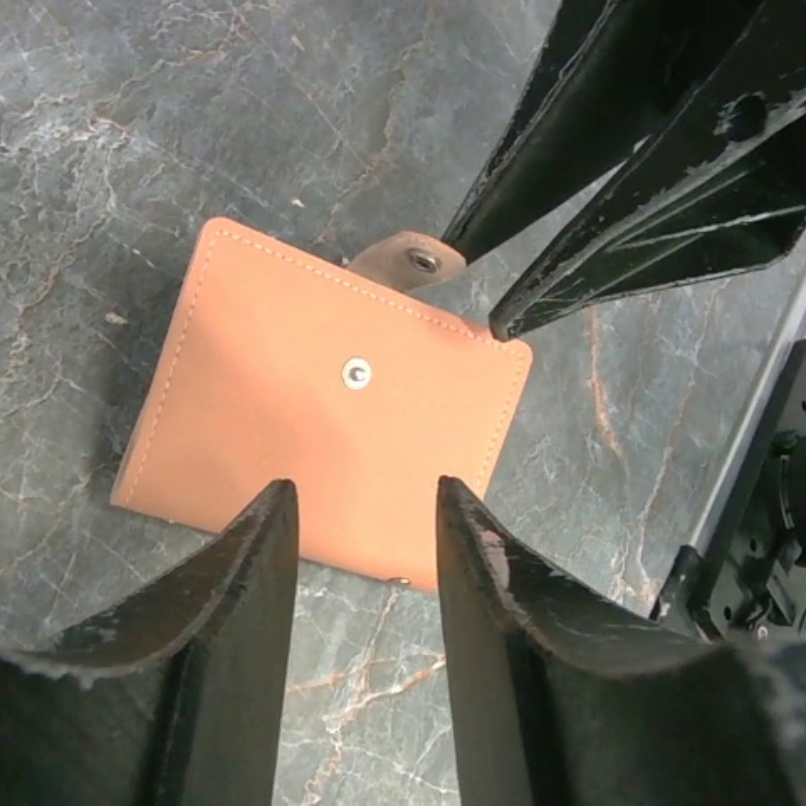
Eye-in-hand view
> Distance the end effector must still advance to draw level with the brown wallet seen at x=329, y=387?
Looks like 4.6cm.
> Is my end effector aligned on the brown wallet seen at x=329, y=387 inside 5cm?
yes
